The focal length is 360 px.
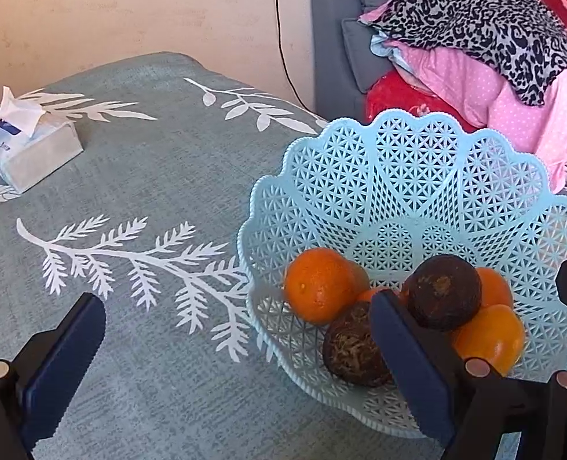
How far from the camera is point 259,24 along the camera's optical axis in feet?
4.121

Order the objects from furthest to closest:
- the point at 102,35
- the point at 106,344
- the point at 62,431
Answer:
the point at 102,35 > the point at 106,344 > the point at 62,431

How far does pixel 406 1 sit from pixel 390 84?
38.1 centimetres

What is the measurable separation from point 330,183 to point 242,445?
0.176 meters

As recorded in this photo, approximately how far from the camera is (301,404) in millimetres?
174

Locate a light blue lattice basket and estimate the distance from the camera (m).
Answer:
[414, 174], 0.255 m

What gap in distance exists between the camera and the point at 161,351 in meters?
0.192

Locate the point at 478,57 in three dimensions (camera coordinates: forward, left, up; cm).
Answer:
(95.7, -67.0, 54.3)

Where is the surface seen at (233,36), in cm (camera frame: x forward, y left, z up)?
(122.0, 17.6, 74.0)

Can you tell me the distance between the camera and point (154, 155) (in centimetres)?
32.9

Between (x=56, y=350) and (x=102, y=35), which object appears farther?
(x=102, y=35)

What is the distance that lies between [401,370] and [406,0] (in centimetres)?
155.3

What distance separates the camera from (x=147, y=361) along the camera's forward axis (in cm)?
18.6

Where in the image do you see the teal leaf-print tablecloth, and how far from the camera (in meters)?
[124, 365], 0.184 meters

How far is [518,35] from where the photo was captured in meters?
0.837

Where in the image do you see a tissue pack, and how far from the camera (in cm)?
(29,149), 27.9 cm

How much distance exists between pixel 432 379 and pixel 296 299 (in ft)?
0.349

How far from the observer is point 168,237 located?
0.257 m

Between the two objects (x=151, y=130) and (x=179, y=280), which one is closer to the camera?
(x=179, y=280)

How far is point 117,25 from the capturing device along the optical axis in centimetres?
92.4
